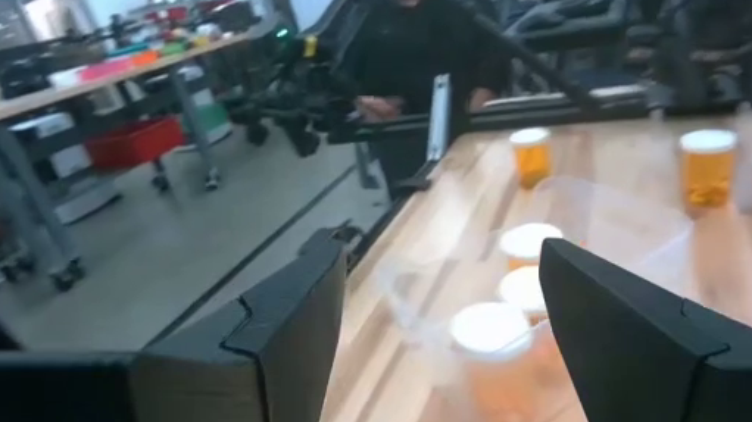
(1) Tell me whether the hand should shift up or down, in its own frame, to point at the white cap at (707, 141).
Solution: down
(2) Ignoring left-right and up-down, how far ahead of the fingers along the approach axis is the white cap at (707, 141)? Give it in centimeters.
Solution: 34.2cm
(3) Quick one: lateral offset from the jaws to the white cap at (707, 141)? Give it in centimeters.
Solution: 28.3cm right
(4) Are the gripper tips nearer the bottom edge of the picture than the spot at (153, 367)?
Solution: no
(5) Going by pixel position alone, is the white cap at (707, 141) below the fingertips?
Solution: no
